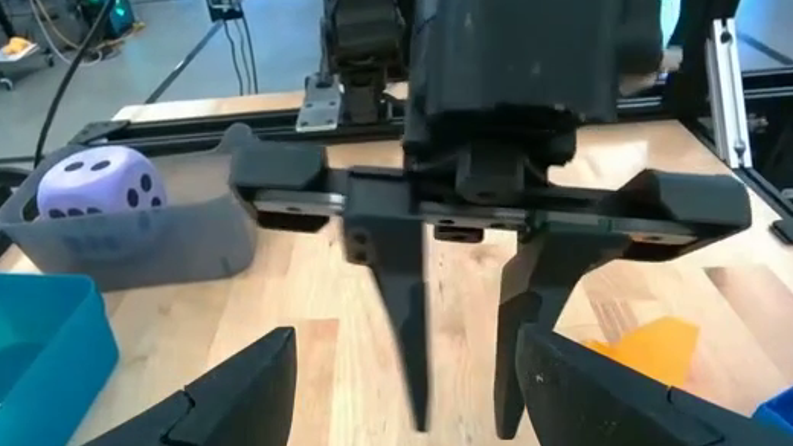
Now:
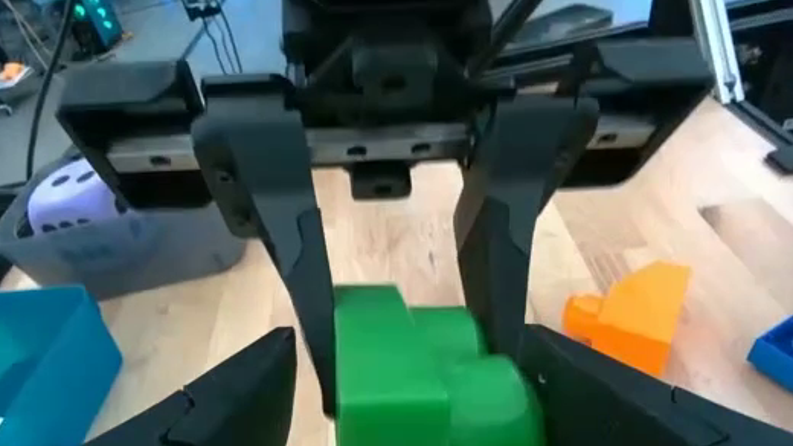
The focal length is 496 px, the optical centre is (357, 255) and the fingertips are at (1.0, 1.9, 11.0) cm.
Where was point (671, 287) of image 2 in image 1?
[680, 347]
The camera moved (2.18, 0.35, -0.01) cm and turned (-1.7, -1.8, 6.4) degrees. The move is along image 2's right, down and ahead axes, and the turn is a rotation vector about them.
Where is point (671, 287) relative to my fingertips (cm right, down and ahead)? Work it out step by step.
In image 1: (680, 347)
Lens distortion: small
With the camera's turn undone = (680, 347) rotated by (1.7, 1.8, -6.4) degrees = (709, 296)
Disparity in x = 709 − 671 = 38 px
Pixels from centre = 709 − 357 = 352 px
Depth = (focal length × move right − pixels from centre × move ahead) / disparity = (496 × 2.18 − 352 × (-0.01)) / 38 = (1081.28 − (-3.52)) / 38 = 1084.8 / 38 = 28.5 cm
Right of the camera ≈ 18.3 cm
Down from the camera ≈ 1.9 cm
From the fingertips = (right, down, depth) − fingertips = (18.3, 1.9, 28.5) − (1.0, 1.9, 11.0) = (17.3, 0.0, 17.5) cm
Would the fingertips close on that exact spot? no
